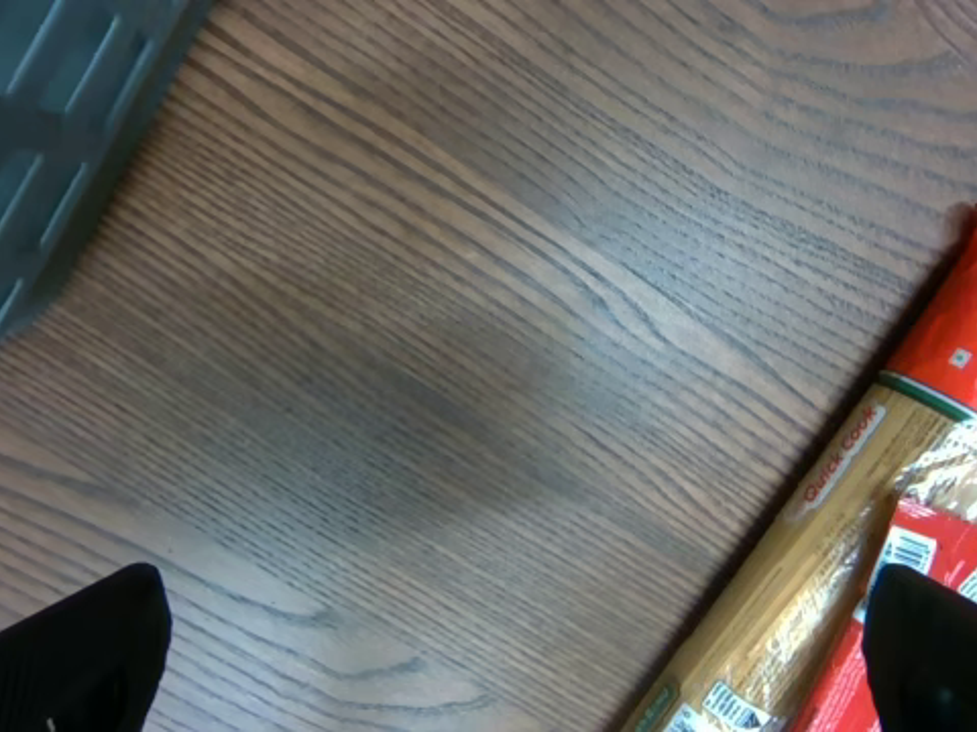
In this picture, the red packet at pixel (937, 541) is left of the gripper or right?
Right!

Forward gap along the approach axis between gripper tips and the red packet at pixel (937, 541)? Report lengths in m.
About 0.091 meters.

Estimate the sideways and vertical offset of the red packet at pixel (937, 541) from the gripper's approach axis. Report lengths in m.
0.136 meters to the right, 0.068 meters down.

